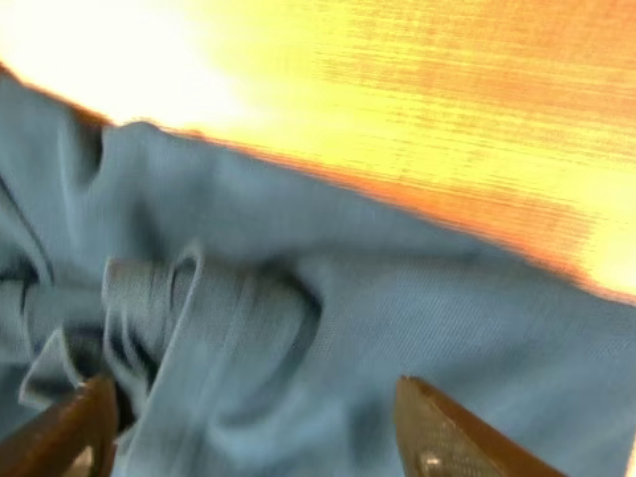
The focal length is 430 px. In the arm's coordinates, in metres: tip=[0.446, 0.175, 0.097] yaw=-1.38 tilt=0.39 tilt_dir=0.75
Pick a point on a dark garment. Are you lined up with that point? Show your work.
Dark garment: pixel (256, 333)
Spot straight below the gripper: (311, 298)
Error right in the picture ~ -0.019 m
Error up in the picture ~ -0.011 m
Picture right, in the arm's axes = (cos(yaw), sin(yaw)) = (cos(-1.38), sin(-1.38)) = (0.190, -0.982)
Picture up, in the arm's axes = (-sin(yaw), cos(yaw)) = (0.982, 0.190)
Move = error right * picture right + error up * picture up = -0.019 * (0.190, -0.982) + (-0.011) * (0.982, 0.190) = (-0.014, 0.017) m
Goal = tip + move = (0.446, 0.175) + (-0.014, 0.017) = (0.432, 0.192) m
Distance to move = sqrt((-0.014)**2 + 0.017**2) = 0.022 m
Lined up (within 0.02 m)? 0.022 >= 0.02, so no
